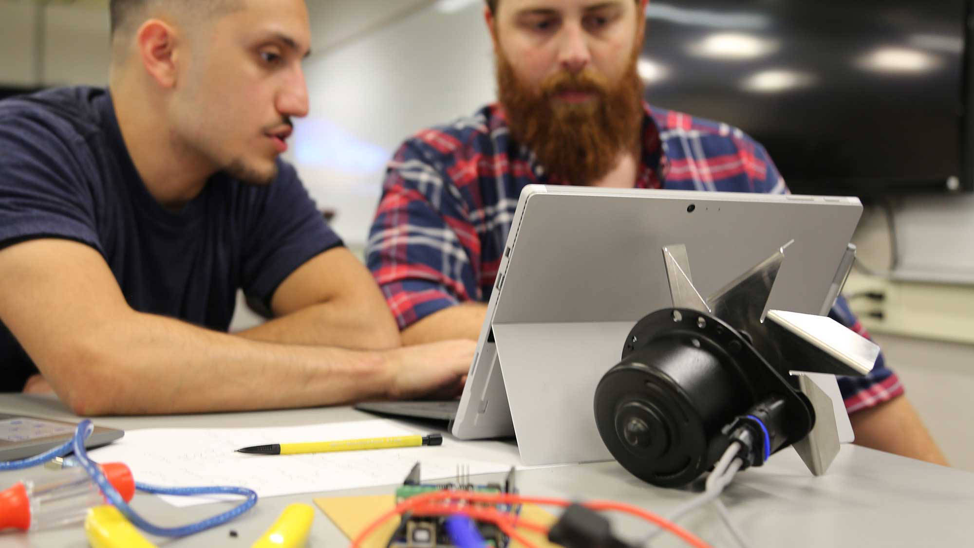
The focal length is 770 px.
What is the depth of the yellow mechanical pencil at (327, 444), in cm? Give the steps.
Opposite edges: (239, 452), (442, 439)
Real size across the line of sight ≈ 17.3 cm
Apparent size = √((442 − 239)² + (452 − 439)²) = 203 px
Depth = focal length × real size ÷ apparent size = 770 × 17.3 ÷ 203 = 65.6 cm
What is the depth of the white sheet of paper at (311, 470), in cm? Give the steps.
Opposite edges: (95, 459), (495, 443)
Real size across the line of sight ≈ 32.4 cm
Apparent size = √((495 − 95)² + (459 − 443)²) = 400 px
Depth = focal length × real size ÷ apparent size = 770 × 32.4 ÷ 400 = 62.4 cm
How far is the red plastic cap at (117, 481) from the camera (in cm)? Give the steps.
Opposite edges: (103, 463), (131, 499)
Real size across the line of sight ≈ 2.9 cm
Apparent size = √((131 − 103)² + (499 − 463)²) = 46 px
Depth = focal length × real size ÷ apparent size = 770 × 2.9 ÷ 46 = 48.5 cm
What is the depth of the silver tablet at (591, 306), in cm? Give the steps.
Opposite edges: (455, 436), (860, 203)
Real size across the line of sight ≈ 40.6 cm
Apparent size = √((860 − 455)² + (436 − 203)²) = 467 px
Depth = focal length × real size ÷ apparent size = 770 × 40.6 ÷ 467 = 66.9 cm
